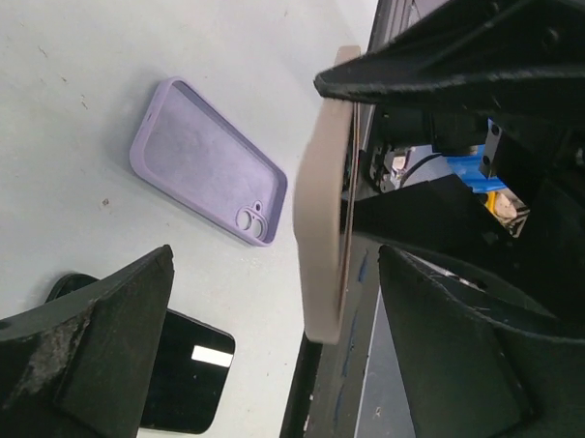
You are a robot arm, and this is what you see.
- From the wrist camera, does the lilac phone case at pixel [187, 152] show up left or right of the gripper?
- Left
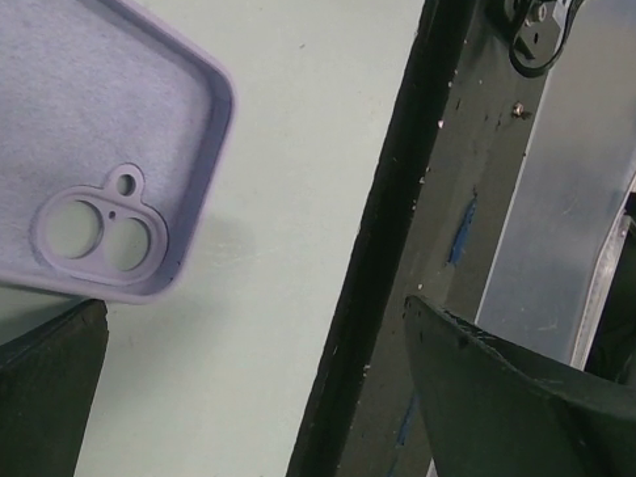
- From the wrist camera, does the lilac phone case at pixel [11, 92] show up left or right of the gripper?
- Left
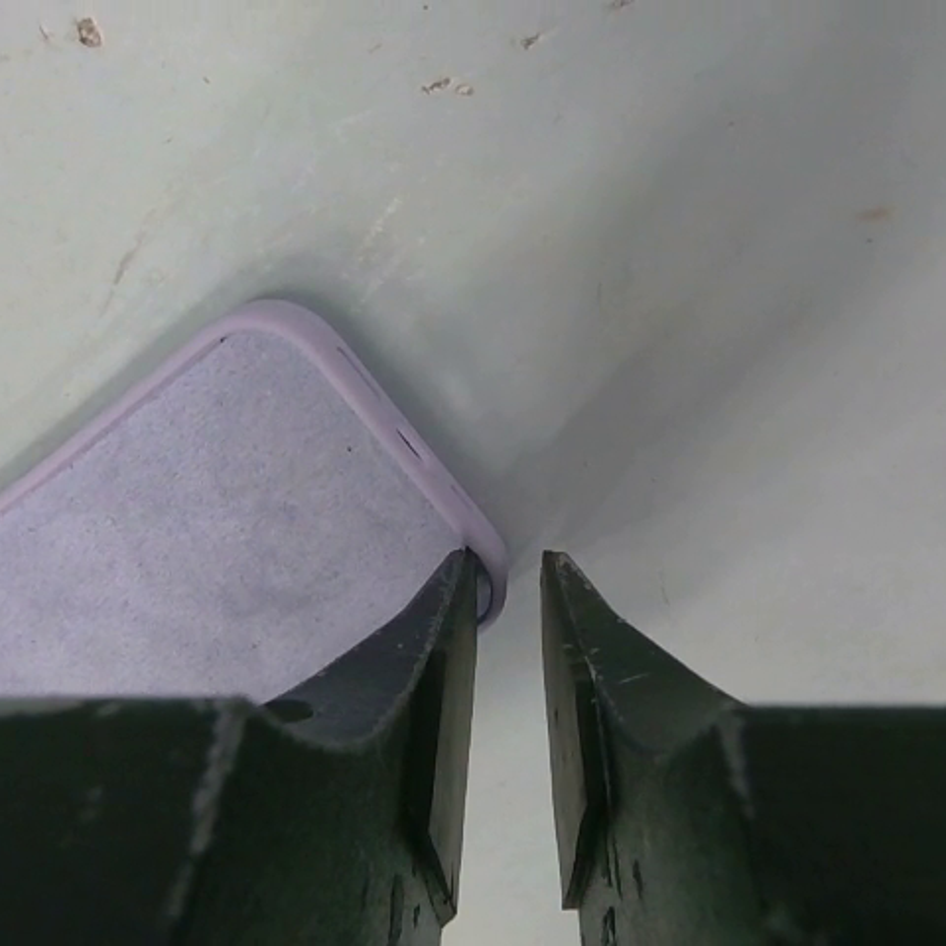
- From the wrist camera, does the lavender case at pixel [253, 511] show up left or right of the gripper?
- Left
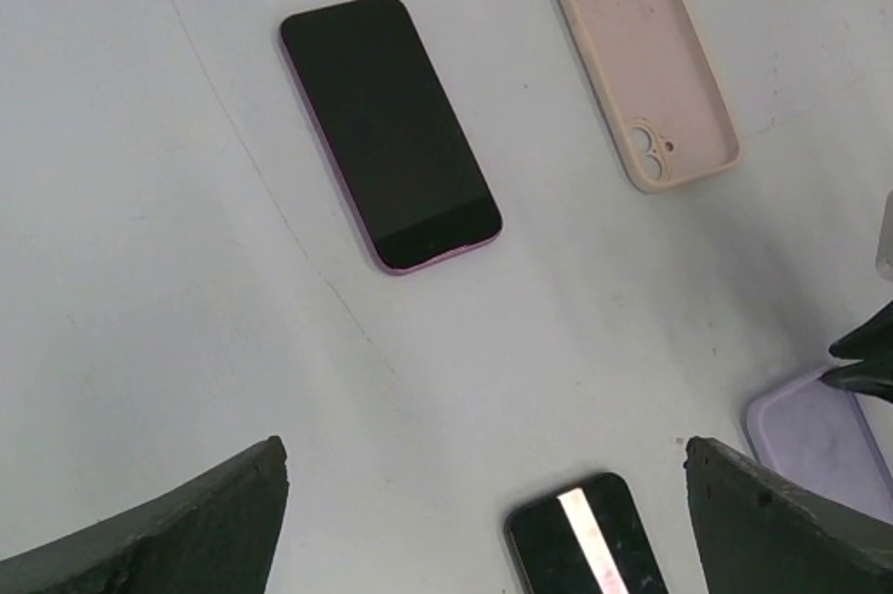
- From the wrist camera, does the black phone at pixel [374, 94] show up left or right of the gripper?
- Left
